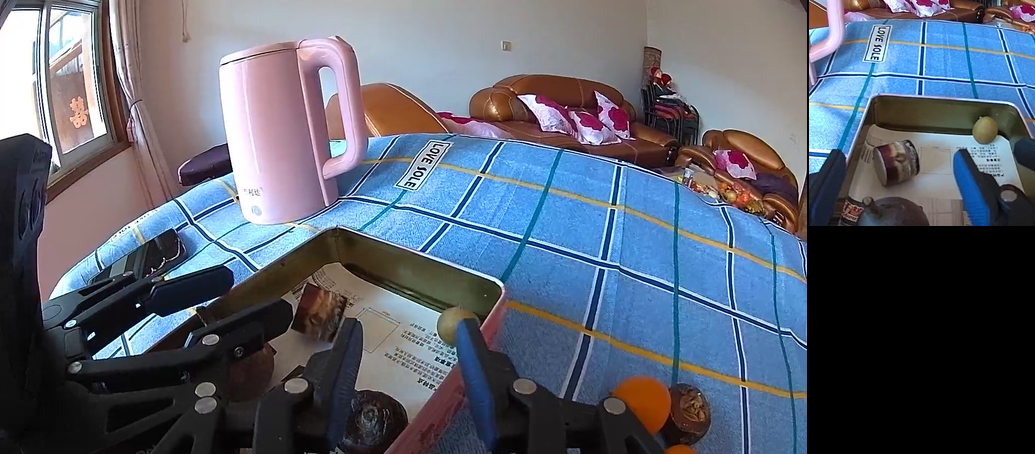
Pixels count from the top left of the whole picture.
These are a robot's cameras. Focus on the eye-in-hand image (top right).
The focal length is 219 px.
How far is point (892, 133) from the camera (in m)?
0.229
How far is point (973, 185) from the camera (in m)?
0.086
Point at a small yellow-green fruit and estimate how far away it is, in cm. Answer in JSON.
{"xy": [985, 129], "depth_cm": 20.8}
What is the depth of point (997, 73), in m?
0.328
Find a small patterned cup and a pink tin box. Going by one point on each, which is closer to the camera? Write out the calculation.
Small patterned cup: at (896, 163), depth ≈ 16.3 cm
Pink tin box: at (942, 101), depth ≈ 21.0 cm
Comparison: 16.3 < 21.0
Closer to the camera: small patterned cup
